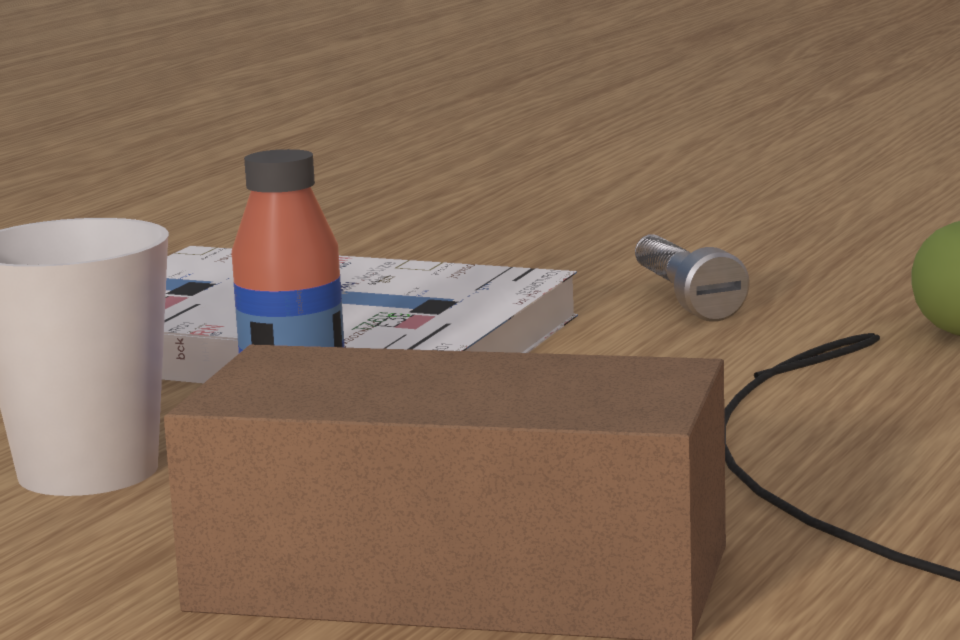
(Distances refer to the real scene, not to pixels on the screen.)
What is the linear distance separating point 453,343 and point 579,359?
22.1cm

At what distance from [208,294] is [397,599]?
40.5 centimetres

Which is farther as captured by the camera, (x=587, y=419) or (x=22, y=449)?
(x=22, y=449)

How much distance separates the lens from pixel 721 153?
1.574 metres

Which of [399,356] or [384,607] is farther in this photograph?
[399,356]

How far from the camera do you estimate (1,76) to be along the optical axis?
6.815 feet

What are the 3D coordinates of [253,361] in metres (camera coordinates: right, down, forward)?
(-0.089, 0.016, 0.836)

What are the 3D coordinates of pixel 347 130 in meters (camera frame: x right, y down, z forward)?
(-0.107, -0.153, 1.725)

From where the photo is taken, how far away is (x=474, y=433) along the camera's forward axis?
74.8 cm

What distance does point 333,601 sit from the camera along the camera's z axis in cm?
78.0

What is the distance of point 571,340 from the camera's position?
112.1cm

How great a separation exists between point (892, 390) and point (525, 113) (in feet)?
2.599

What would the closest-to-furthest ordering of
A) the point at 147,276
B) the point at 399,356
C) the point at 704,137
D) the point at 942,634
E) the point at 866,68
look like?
the point at 942,634 < the point at 399,356 < the point at 147,276 < the point at 704,137 < the point at 866,68

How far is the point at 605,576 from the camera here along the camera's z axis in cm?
75.1

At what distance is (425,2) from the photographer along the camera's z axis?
2.487m

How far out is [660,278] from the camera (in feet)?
4.053

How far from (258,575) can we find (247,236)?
0.642 ft
